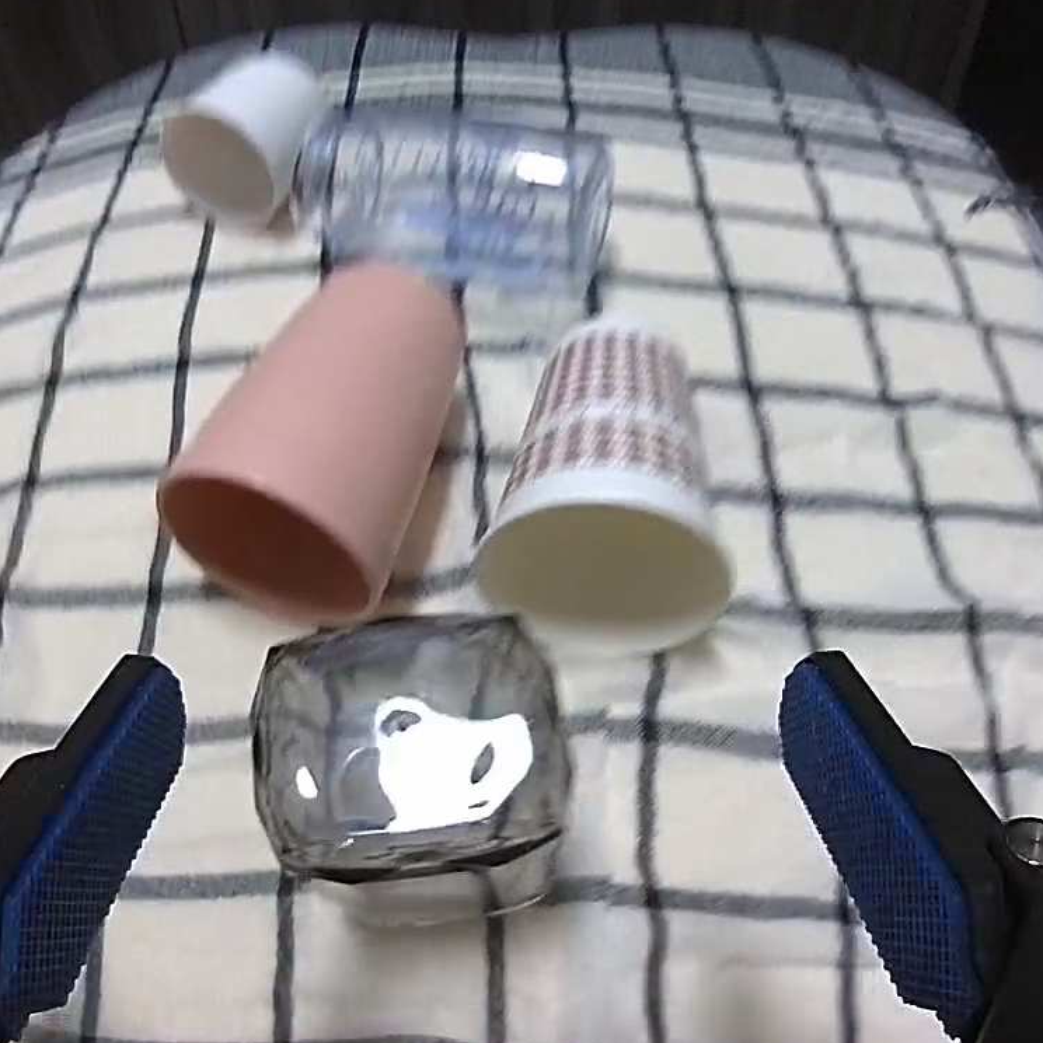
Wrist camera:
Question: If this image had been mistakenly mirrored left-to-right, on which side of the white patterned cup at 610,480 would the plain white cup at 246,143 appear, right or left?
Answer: right

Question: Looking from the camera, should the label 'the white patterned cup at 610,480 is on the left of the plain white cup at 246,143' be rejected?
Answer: yes

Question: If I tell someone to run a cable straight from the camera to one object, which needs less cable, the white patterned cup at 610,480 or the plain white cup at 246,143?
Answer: the white patterned cup

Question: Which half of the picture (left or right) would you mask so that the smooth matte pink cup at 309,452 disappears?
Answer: left

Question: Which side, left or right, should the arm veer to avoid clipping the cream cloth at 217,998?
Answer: right

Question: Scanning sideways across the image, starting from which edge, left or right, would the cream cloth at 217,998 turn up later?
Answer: right

